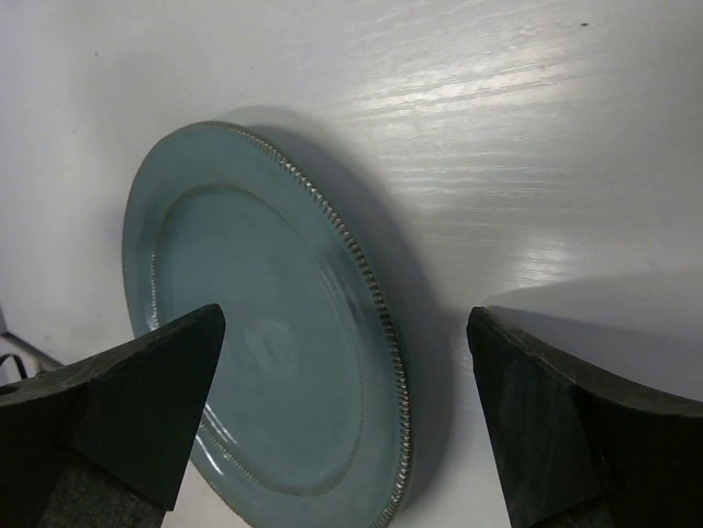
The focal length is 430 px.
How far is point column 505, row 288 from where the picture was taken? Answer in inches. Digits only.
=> 5.4
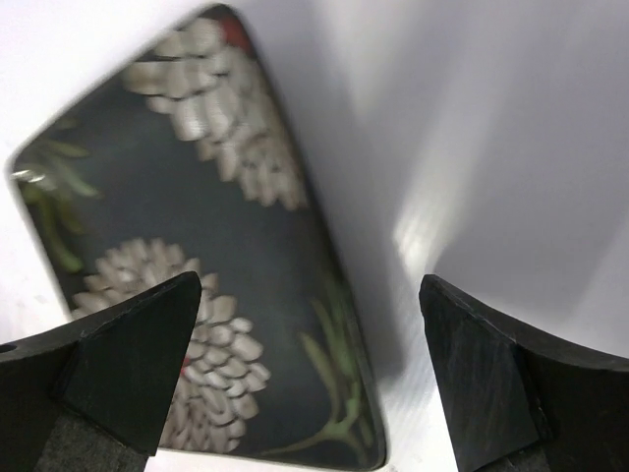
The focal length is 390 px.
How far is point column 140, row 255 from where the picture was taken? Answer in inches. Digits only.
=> 8.0
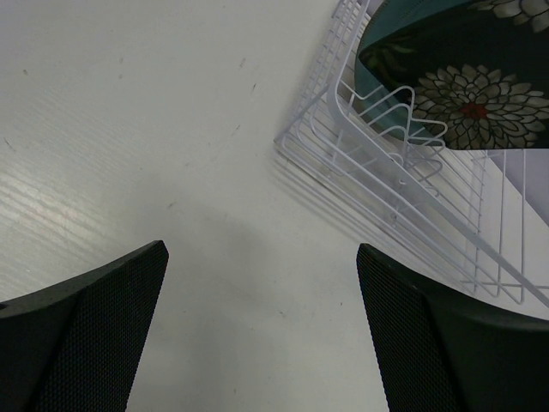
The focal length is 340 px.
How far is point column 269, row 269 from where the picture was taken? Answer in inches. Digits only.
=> 12.6
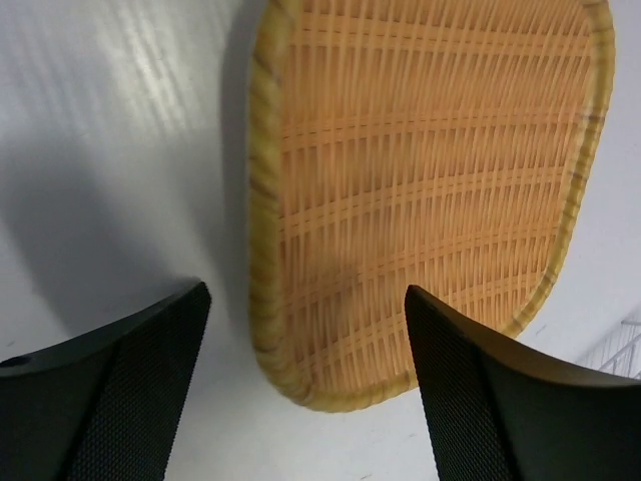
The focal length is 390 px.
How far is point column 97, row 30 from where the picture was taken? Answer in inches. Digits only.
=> 4.2
